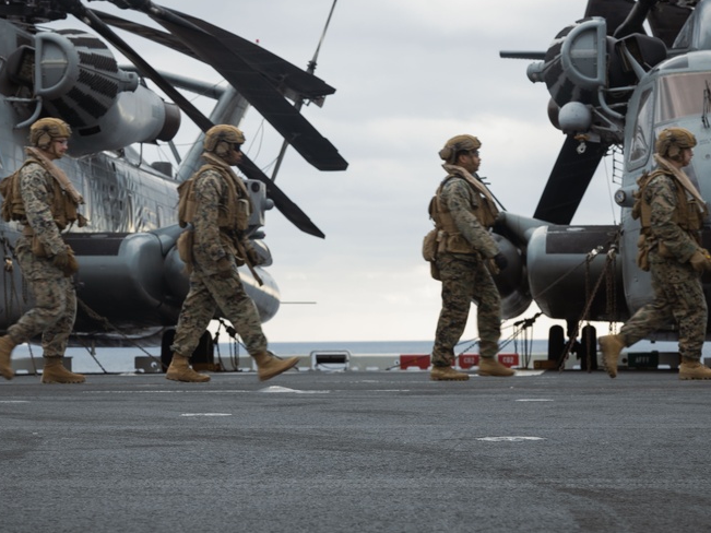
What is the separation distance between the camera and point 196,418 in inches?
273

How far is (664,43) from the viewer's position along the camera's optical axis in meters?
17.5

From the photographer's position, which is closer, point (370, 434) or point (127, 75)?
point (370, 434)

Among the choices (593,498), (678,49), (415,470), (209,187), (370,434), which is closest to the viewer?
(593,498)

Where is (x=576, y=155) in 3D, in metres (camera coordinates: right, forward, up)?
(2.69, 18.99, 1.35)

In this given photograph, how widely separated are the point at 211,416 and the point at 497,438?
1.87 metres

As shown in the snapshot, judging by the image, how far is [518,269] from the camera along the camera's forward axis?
59.7ft

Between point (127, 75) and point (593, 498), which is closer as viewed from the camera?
point (593, 498)

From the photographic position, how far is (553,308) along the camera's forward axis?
1700cm

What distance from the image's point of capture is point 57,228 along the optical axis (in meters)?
11.6

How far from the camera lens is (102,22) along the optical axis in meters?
18.7

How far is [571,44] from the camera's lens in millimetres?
16544

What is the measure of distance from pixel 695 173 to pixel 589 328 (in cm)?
411

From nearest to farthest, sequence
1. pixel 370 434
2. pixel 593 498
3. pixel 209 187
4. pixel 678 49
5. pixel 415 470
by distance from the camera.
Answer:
pixel 593 498, pixel 415 470, pixel 370 434, pixel 209 187, pixel 678 49

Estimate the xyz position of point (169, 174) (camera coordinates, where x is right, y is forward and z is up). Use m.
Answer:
(-3.05, 25.47, 1.52)

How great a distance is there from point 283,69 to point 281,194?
182cm

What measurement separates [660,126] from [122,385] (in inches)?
236

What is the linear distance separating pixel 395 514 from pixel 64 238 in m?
15.1

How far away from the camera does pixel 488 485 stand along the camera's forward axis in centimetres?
411

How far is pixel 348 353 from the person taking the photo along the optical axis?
24.0 metres

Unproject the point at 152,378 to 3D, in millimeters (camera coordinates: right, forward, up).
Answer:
(-1901, 14514, -1048)

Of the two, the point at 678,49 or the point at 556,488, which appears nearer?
the point at 556,488

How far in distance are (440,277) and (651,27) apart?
7399 mm
